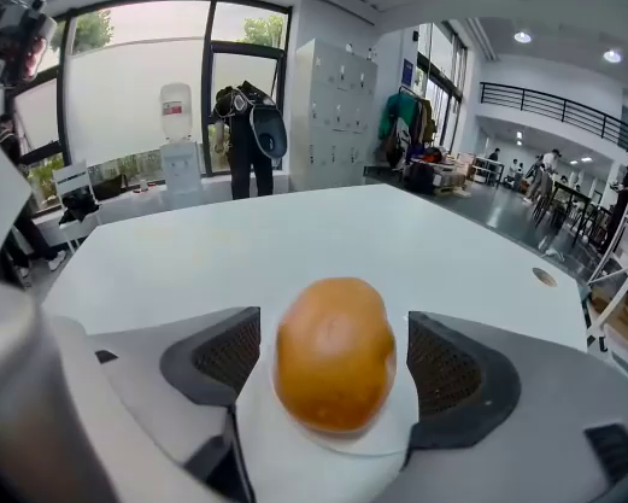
distant one of the point at (400, 93), the point at (177, 103) ... The point at (400, 93).
the point at (224, 192) z distance from camera ... 1.93 metres.
point-to-point distance the point at (177, 103)–the point at (405, 75) ... 3.51 metres.
